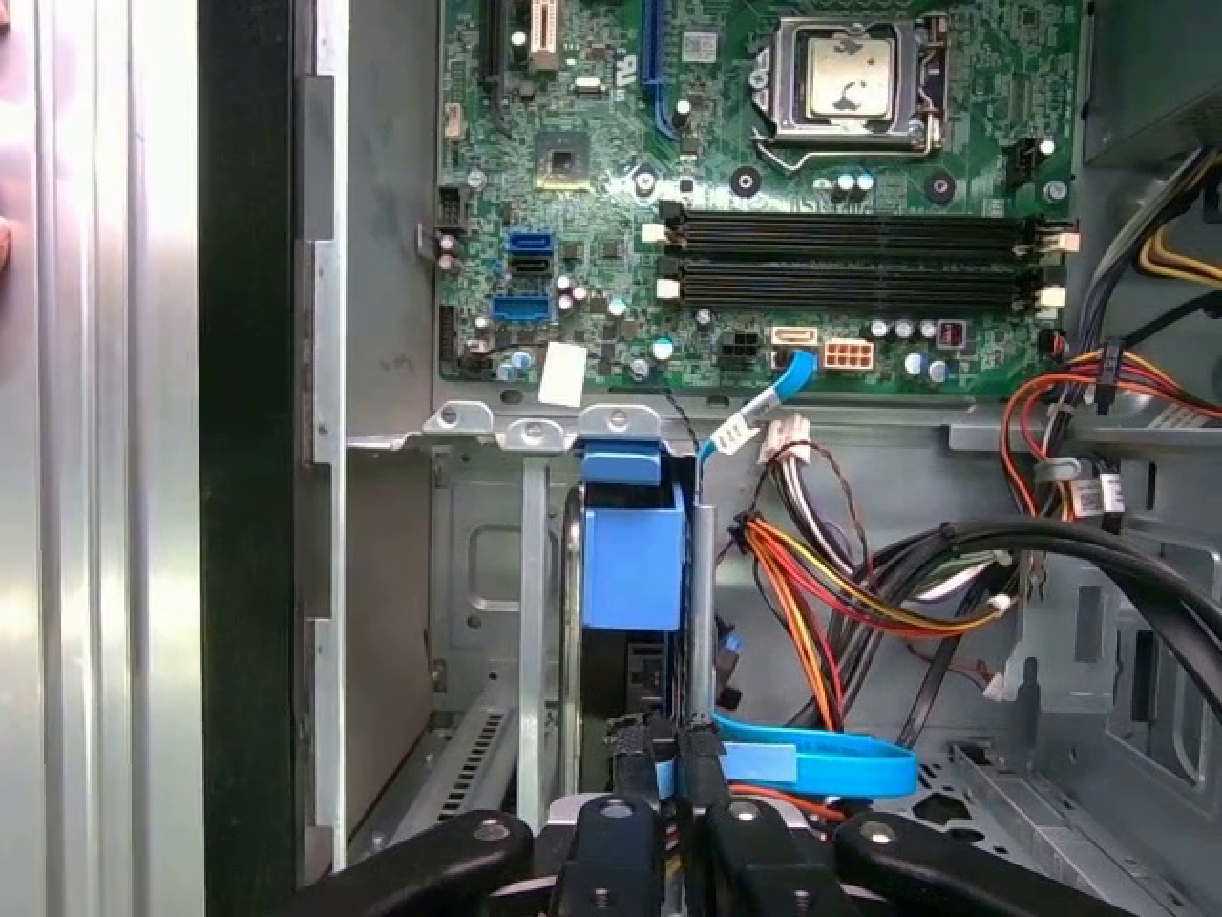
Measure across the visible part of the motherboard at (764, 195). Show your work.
True size ≈ 24.9 cm
Edge pixels: (439, 191), (1072, 200)
Apparent size = √((1072 − 439)² + (200 − 191)²) = 633 px
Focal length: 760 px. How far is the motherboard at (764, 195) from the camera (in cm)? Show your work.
Distance from the camera = focal length × true size / apparent size = 760 × 24.9 / 633 = 29.9 cm
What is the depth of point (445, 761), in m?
0.266
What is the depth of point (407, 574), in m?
0.287
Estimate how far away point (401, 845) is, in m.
0.101
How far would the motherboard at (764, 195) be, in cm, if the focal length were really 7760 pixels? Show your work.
Distance from the camera = focal length × true size / apparent size = 7760 × 24.9 / 633 = 305.3 cm
